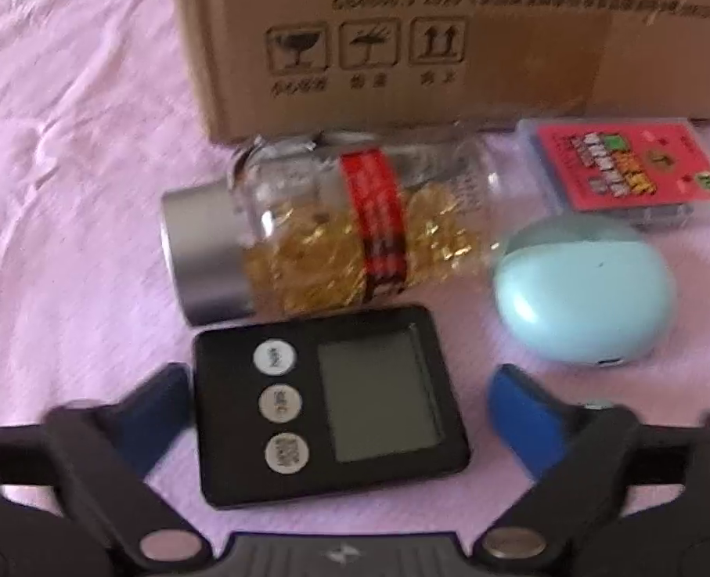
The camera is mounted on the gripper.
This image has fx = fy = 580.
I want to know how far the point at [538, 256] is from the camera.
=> I'd estimate 0.165 metres.
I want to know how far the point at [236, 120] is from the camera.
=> I'd estimate 0.203 metres.
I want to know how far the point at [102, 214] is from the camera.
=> I'd estimate 0.198 metres.
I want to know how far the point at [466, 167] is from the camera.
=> I'd estimate 0.156 metres.
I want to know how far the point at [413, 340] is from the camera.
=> I'd estimate 0.163 metres.
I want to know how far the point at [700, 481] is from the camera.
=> I'd estimate 0.071 metres.
